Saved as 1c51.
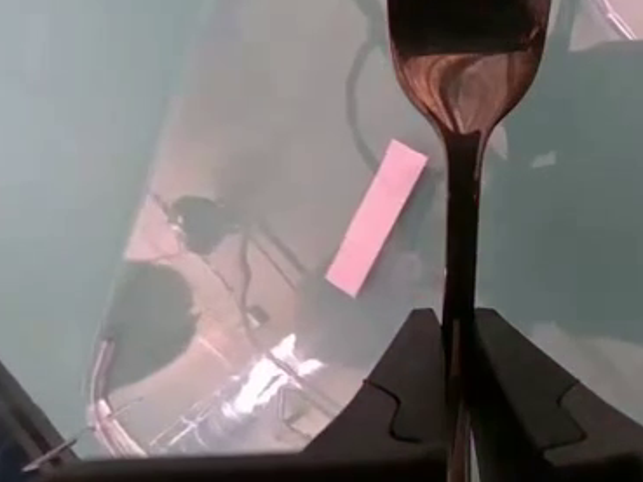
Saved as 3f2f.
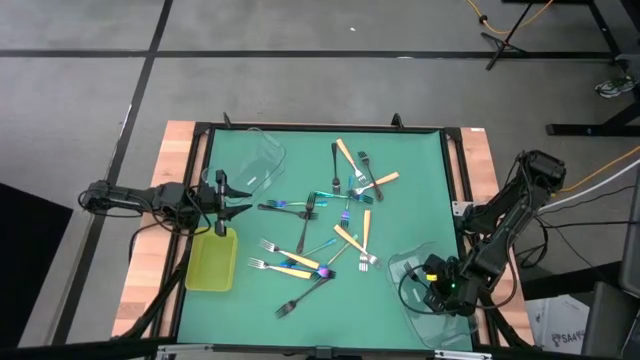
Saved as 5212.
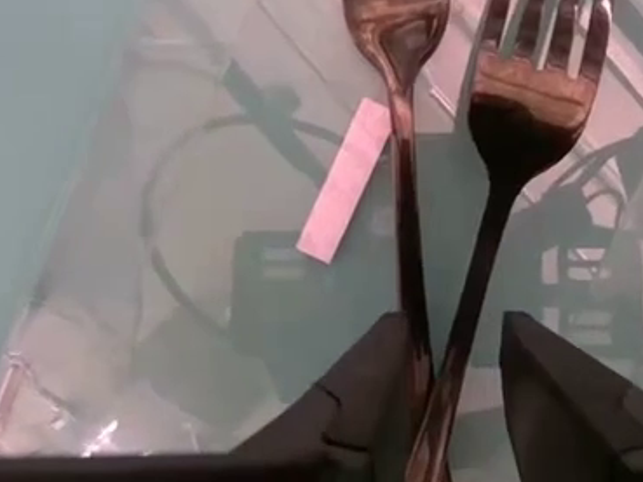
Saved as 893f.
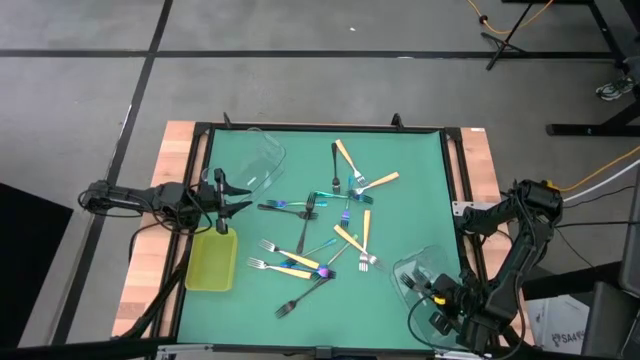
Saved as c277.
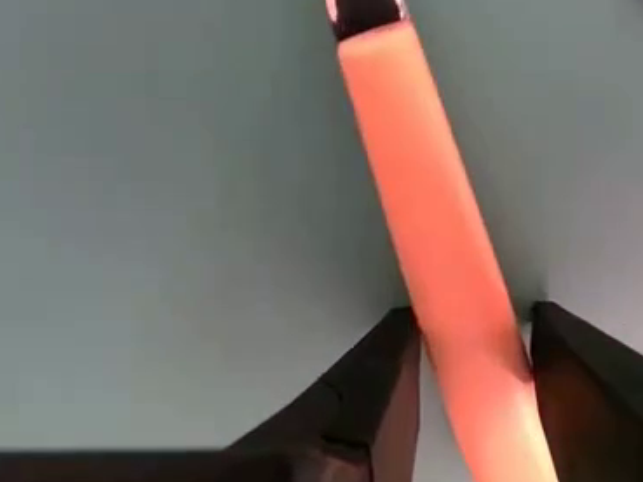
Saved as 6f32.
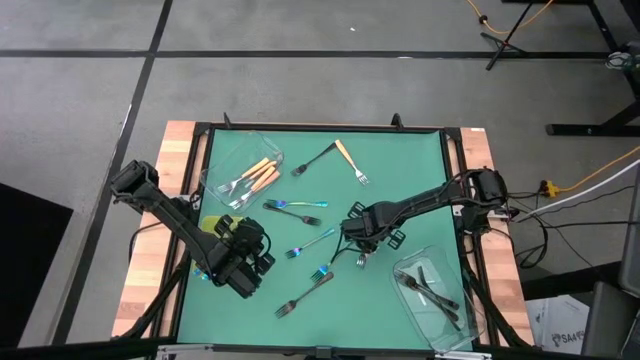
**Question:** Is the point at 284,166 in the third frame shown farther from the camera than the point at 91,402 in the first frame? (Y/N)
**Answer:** N.

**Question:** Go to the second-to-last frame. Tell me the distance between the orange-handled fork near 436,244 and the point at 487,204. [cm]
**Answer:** 1.0 centimetres.

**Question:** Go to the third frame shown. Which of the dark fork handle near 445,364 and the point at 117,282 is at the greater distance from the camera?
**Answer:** The point at 117,282.

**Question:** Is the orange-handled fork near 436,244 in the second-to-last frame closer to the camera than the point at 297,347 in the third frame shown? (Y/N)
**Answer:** Y.

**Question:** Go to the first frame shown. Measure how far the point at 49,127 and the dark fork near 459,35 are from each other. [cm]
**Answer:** 14.3 centimetres.

